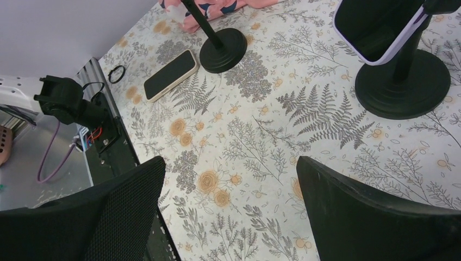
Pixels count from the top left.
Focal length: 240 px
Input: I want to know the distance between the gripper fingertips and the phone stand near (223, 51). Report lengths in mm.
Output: 400 millimetres.
